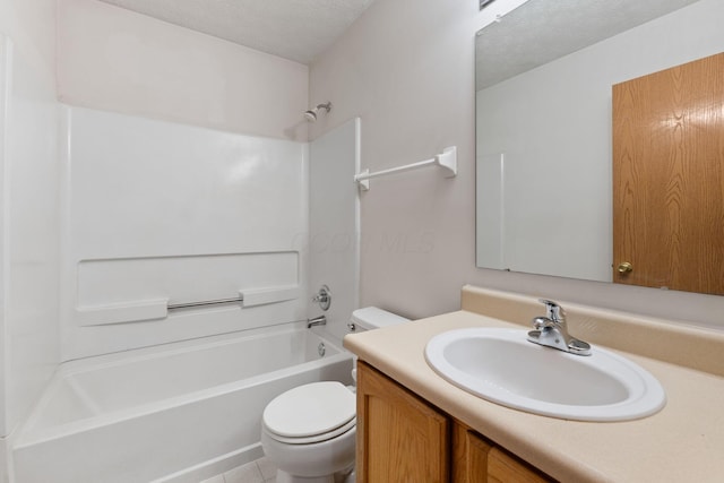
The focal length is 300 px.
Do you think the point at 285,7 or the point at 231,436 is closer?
the point at 231,436

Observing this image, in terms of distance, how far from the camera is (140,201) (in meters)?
1.81

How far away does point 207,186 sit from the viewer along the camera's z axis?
79.1 inches

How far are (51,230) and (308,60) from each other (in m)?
1.95

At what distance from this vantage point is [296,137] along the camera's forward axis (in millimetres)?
2381

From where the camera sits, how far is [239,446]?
1484 millimetres

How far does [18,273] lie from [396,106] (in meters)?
1.70

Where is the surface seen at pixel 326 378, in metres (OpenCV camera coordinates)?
(-0.20, 0.76, 1.67)

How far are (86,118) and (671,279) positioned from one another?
2.59 meters

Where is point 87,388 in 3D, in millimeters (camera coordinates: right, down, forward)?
(-1492, 800, 1636)

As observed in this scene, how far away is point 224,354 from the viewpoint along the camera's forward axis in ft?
6.68

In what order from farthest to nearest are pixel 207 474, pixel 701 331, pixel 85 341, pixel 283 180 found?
1. pixel 283 180
2. pixel 85 341
3. pixel 207 474
4. pixel 701 331

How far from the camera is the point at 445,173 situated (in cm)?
129

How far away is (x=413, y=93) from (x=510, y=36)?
47cm

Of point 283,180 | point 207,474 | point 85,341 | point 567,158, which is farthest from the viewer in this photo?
point 283,180

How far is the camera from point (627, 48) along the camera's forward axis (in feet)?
2.62

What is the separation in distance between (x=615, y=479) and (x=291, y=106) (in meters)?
2.55

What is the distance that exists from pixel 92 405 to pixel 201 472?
0.75m

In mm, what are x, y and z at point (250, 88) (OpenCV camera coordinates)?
(-809, -1108, 2182)

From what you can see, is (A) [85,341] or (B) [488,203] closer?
(B) [488,203]

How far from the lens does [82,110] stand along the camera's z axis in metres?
1.67

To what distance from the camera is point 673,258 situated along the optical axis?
2.37 feet

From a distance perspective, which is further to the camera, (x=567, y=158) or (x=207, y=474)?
(x=207, y=474)
